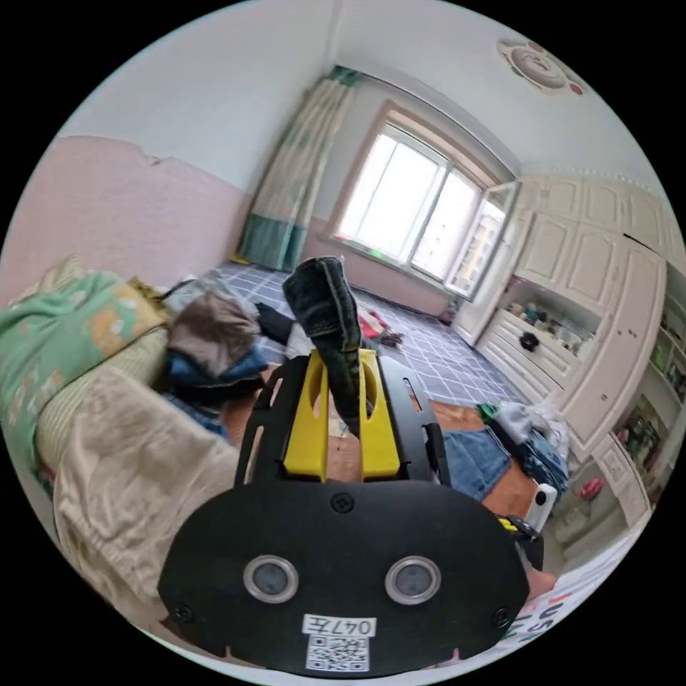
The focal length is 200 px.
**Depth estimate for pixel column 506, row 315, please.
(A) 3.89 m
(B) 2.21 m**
B

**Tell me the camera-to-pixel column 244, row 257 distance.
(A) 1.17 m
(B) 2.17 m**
B

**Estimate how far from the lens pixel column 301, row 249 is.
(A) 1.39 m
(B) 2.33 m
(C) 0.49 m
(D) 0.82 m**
B

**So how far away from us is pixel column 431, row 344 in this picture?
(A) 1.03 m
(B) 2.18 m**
B

